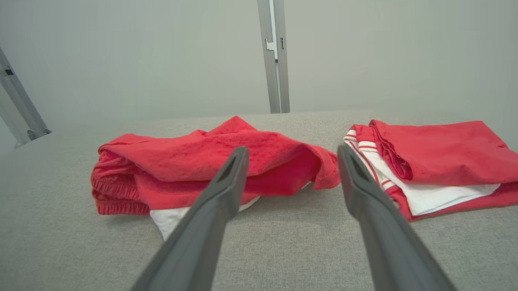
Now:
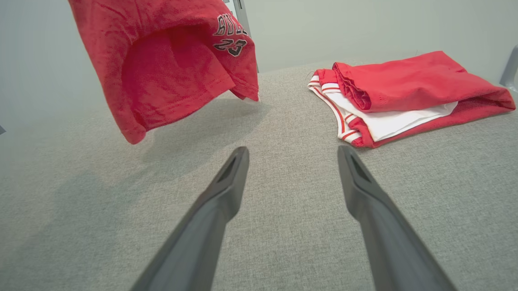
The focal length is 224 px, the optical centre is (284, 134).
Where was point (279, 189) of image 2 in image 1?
[311, 252]
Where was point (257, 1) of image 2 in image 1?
[298, 43]
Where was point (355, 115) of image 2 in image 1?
[393, 183]
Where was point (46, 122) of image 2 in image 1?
[90, 133]
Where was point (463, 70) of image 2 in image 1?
[504, 146]
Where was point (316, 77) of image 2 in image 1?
[353, 132]
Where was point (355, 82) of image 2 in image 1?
[395, 147]
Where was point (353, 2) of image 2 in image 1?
[390, 54]
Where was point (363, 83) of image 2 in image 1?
[403, 149]
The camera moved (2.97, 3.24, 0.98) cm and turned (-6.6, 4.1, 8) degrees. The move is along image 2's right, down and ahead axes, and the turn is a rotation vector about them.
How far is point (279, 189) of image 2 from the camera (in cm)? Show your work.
In image 1: (311, 252)
Lens distortion: small
Corrected for the turn = (311, 252) rotated by (6.6, -4.1, -8) degrees = (307, 217)
Disparity in x = 307 − 279 = 28 px
Pixels from centre = 307 − 284 = 23 px
Depth = (focal length × move right − pixels from centre × move ahead) / disparity = (224 × 2.97 − 23 × 0.98) / 28 = (665.28 − 22.54) / 28 = 642.74 / 28 = 23.0 cm
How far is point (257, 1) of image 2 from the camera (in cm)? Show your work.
In image 1: (298, 43)
Lens distortion: small
Corrected for the turn = (298, 43) rotated by (6.6, -4.1, -8) degrees = (267, 11)
Disparity in x = 267 − 257 = 10 px
Pixels from centre = 267 − 284 = -17 px
Depth = (focal length × move right − pixels from centre × move ahead) / disparity = (224 × 2.97 − (-17) × 0.98) / 10 = (665.28 − (-16.66)) / 10 = 681.94 / 10 = 68.2 cm
